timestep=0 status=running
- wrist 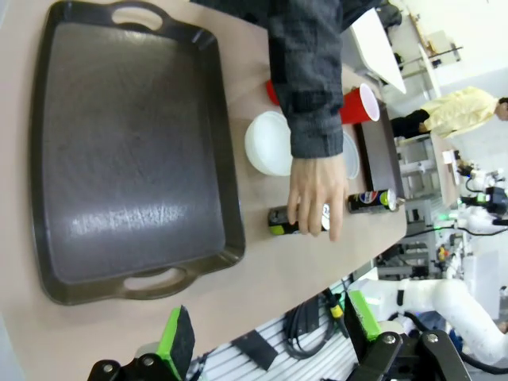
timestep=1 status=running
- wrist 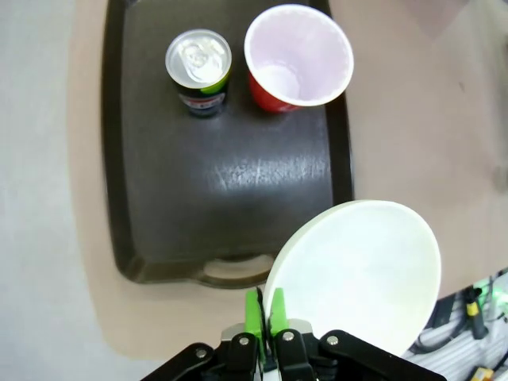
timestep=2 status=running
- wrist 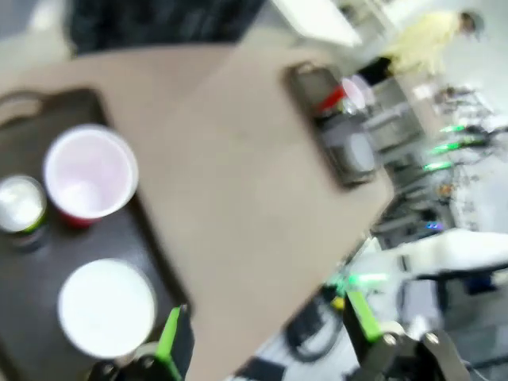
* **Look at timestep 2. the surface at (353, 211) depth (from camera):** 0.723 meters.
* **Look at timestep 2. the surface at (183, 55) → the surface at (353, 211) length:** 0.560 meters.
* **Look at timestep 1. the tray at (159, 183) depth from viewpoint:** 0.323 meters.
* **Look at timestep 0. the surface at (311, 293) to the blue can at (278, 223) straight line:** 0.182 meters.
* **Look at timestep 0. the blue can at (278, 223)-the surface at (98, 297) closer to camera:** The surface at (98, 297).
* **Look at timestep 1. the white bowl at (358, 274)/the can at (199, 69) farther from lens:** The can.
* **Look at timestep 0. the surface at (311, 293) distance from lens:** 0.550 meters.
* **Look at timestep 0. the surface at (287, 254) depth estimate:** 0.525 meters.
